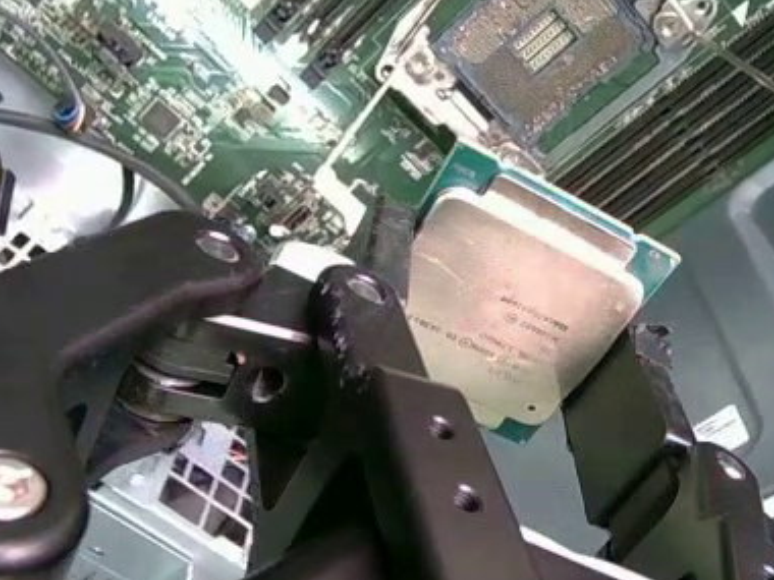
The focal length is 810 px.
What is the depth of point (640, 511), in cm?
12.4
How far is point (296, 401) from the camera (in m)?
0.109
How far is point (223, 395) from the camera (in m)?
0.104
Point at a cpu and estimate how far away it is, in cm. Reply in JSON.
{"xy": [520, 314], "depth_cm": 14.7}
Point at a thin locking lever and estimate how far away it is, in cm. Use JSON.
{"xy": [744, 70], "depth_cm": 28.0}
